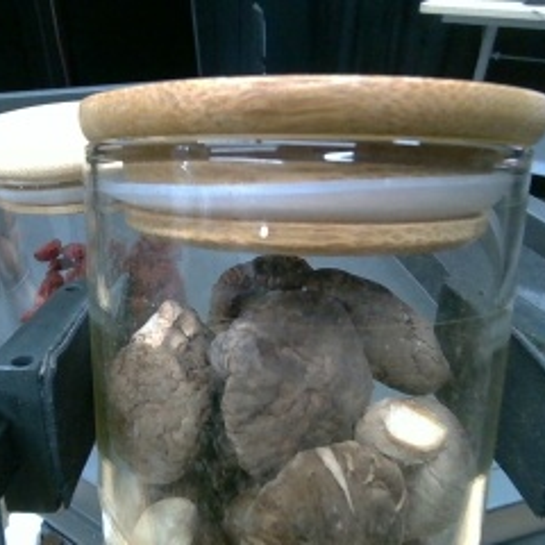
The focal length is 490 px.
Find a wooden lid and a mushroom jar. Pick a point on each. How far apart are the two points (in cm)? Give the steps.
Wooden lid: at (389, 107), depth ≈ 5.0 cm
Mushroom jar: at (307, 198), depth ≈ 5.3 cm
Gap in the image plane ≈ 1.2 cm
Depth gap = 5.3 - 5.0 = 0.3 cm
Straight-line distance = sqrt(gap in the image plane^2 + depth gap^2) = sqrt(1.2^2 + 0.3^2) = 1.2 cm
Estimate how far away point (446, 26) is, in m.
1.53
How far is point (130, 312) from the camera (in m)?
0.06
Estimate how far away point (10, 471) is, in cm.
6.8
